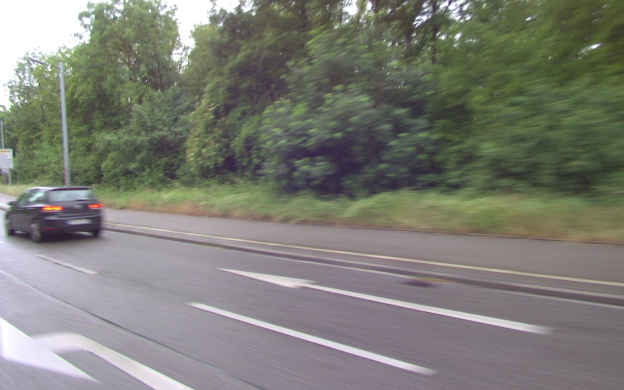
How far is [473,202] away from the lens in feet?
32.7

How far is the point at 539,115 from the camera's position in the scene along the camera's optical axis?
1097 cm

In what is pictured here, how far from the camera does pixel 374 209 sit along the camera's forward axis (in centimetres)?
1091

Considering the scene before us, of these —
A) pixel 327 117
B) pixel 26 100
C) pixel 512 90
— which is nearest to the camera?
pixel 512 90

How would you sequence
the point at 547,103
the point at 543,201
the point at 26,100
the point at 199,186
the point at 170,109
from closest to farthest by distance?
the point at 543,201 → the point at 547,103 → the point at 199,186 → the point at 170,109 → the point at 26,100

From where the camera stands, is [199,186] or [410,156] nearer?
[410,156]

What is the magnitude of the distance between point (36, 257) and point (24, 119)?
169 feet

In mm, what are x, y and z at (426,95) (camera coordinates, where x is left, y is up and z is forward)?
(-3497, 2980, 13351)

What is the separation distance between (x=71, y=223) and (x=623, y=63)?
14.4 m

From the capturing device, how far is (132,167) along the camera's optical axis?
894 inches

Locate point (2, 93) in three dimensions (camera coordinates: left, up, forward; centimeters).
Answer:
(3778, 1204, 4904)

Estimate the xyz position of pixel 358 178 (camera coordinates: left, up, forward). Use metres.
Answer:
(-1.40, 0.50, 13.23)

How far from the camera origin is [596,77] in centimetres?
1194

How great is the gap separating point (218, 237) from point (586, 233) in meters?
7.97

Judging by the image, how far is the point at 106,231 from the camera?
34.9 ft

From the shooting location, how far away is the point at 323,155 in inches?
516

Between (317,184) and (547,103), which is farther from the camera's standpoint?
(317,184)

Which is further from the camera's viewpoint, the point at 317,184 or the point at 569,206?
the point at 317,184

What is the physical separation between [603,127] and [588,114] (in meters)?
0.46

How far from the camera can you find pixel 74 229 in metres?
9.95

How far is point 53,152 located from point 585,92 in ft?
154

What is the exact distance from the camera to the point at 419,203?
10.8 meters

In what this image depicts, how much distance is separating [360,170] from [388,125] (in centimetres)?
164
